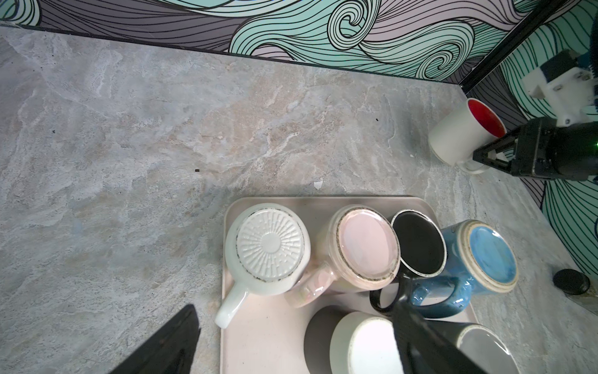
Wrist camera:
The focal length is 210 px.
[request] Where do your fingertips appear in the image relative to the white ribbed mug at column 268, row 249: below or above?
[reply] below
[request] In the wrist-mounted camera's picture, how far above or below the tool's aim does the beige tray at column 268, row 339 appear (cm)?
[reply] 18.2 centimetres down
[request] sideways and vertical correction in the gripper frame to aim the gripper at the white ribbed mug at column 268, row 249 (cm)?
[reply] 2.8 centimetres left / 6.2 centimetres down
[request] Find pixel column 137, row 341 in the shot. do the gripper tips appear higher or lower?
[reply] higher
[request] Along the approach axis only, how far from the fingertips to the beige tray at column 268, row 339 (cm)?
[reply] ~9.1 centimetres
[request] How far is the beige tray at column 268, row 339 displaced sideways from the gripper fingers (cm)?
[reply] 3.3 centimetres left
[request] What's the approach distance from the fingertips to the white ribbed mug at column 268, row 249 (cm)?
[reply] ~10.8 centimetres
